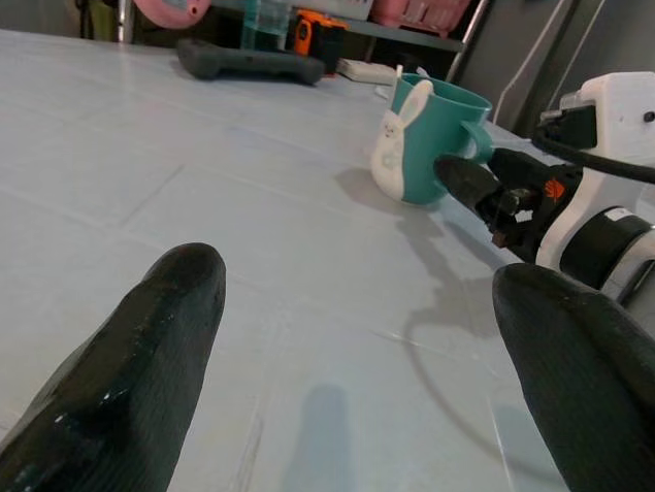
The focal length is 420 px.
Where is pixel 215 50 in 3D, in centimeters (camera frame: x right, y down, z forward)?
(-13.9, -24.2, 51.4)

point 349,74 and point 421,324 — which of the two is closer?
point 421,324

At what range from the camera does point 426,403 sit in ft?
0.634

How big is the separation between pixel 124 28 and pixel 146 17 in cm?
3.8

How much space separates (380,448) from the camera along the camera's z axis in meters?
0.169

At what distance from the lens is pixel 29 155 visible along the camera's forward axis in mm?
291

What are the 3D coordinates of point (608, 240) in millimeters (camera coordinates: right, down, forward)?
(147, -3, 216)

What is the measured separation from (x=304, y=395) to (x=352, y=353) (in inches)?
1.46

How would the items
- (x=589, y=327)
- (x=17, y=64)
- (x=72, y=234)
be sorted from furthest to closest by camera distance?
1. (x=17, y=64)
2. (x=72, y=234)
3. (x=589, y=327)

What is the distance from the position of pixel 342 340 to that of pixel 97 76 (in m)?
0.421

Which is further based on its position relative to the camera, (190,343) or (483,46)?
(483,46)

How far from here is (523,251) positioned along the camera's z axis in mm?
262

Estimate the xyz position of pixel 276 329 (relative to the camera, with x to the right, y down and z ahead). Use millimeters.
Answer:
(-25, 42, 209)

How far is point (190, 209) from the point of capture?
27.9 centimetres

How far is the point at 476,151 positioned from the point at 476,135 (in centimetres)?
3.4

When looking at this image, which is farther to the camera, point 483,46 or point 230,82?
point 483,46

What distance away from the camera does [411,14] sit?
0.857 m

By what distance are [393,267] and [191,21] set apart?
48.7 cm

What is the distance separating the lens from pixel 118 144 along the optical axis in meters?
0.333

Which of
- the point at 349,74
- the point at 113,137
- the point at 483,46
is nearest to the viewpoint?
the point at 113,137

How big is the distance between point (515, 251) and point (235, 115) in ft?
1.047

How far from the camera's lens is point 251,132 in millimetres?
418

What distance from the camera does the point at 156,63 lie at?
1.761ft
